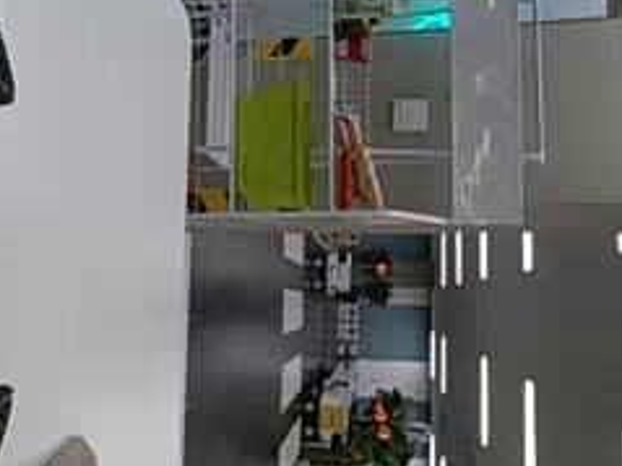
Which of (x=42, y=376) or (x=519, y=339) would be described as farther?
(x=519, y=339)

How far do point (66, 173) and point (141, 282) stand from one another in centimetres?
17.0

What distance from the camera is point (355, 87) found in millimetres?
2259

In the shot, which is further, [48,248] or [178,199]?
[178,199]

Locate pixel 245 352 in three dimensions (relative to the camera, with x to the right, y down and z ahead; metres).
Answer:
(-0.572, 1.029, 4.795)

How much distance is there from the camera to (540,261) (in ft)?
19.591

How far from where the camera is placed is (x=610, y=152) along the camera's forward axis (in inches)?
83.71

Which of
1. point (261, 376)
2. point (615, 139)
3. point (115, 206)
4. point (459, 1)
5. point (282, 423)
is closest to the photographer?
point (115, 206)

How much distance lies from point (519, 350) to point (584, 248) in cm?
227.0

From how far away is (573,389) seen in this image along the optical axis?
16.397 feet

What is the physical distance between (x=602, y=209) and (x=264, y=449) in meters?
4.251

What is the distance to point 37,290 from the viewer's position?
365 mm

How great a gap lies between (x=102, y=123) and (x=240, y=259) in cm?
415.7

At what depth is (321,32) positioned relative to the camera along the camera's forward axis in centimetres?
183.1

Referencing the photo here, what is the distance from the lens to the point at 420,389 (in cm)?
1153.7

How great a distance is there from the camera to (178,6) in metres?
0.651

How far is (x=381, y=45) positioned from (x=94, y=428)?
209.2 centimetres

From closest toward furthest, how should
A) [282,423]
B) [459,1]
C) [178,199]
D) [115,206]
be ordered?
1. [115,206]
2. [178,199]
3. [459,1]
4. [282,423]

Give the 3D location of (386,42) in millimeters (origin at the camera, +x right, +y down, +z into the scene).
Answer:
(285, -745, 2279)

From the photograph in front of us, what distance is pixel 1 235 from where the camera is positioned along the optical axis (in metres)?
0.326

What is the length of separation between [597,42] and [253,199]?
1.458 metres

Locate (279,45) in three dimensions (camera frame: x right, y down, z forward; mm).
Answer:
(-133, -751, 2276)

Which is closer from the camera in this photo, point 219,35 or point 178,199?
point 178,199
